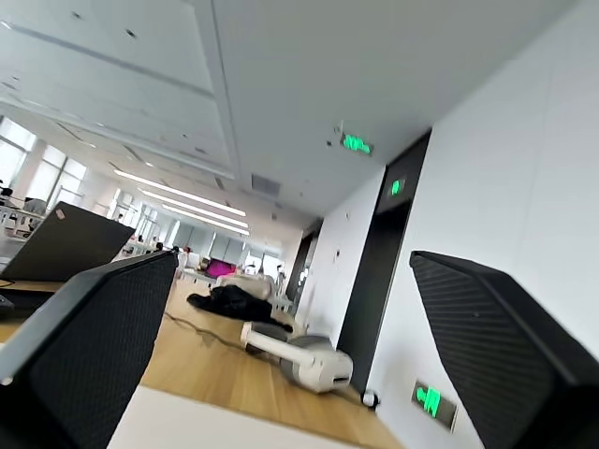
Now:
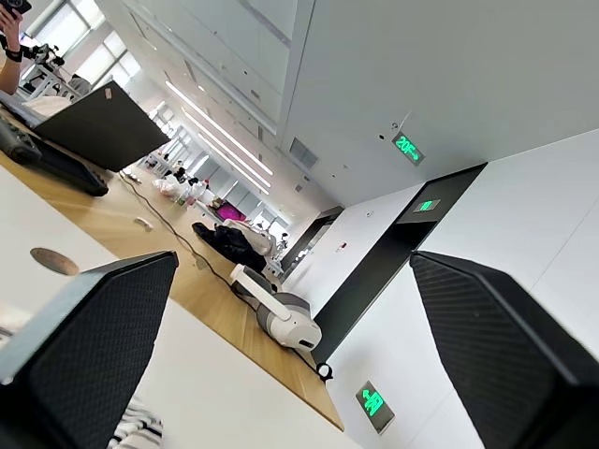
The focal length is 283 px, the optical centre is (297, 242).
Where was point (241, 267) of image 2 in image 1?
[249, 327]
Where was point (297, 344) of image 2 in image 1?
[332, 385]
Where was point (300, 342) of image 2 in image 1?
[334, 381]
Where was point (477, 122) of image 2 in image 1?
[408, 98]
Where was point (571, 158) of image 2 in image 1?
[504, 97]
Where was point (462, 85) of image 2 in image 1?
[381, 73]
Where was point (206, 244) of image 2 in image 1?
[206, 313]
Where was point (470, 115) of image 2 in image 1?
[399, 95]
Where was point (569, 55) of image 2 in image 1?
[462, 11]
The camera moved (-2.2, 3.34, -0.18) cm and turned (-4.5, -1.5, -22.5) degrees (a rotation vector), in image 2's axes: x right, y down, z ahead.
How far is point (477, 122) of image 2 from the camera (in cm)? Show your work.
In image 1: (408, 98)
Lens distortion: small
Without the rotation = (408, 98) rotated by (4.5, 1.5, 22.5) degrees = (475, 126)
Parallax in y = 126 - 122 = 4 px, too small to triangulate
Depth ~ 185.5 cm
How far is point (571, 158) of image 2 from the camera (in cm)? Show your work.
In image 1: (504, 97)
Lens distortion: small
Without the rotation = (504, 97) rotated by (4.5, 1.5, 22.5) degrees = (569, 163)
Parallax in y = 163 - 158 = 5 px, too small to triangulate
Depth ~ 143.2 cm
